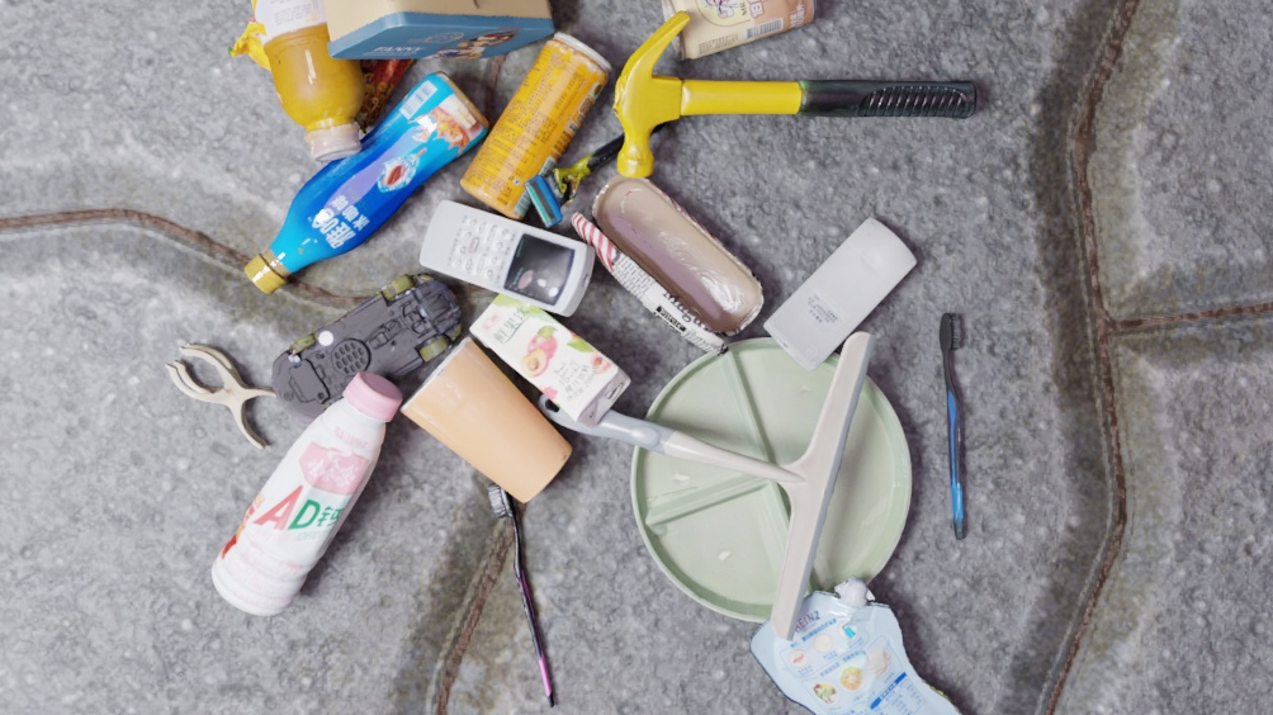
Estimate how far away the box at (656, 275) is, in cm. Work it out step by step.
Edges: (596, 195), (744, 328)
Physical span ~ 15.7 cm
Span in the image = sqrt((744 - 596)**2 + (328 - 195)**2) = 199 px
Focal length ~ 1160 px
Distance = focal length * physical span / span in the image = 1160 * 15.7 / 199 = 91.5 cm
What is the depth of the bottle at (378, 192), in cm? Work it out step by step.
Edges: (254, 283), (466, 97)
Physical span ~ 22.2 cm
Span in the image = sqrt((466 - 254)**2 + (283 - 97)**2) = 282 px
Distance = focal length * physical span / span in the image = 1160 * 22.2 / 282 = 91.3 cm
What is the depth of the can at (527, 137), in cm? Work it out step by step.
Edges: (587, 45), (487, 206)
Physical span ~ 15.1 cm
Span in the image = sqrt((587 - 487)**2 + (206 - 45)**2) = 190 px
Distance = focal length * physical span / span in the image = 1160 * 15.1 / 190 = 92.2 cm
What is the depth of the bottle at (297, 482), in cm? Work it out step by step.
Edges: (383, 379), (236, 608)
Physical span ~ 20.8 cm
Span in the image = sqrt((383 - 236)**2 + (608 - 379)**2) = 272 px
Distance = focal length * physical span / span in the image = 1160 * 20.8 / 272 = 88.7 cm
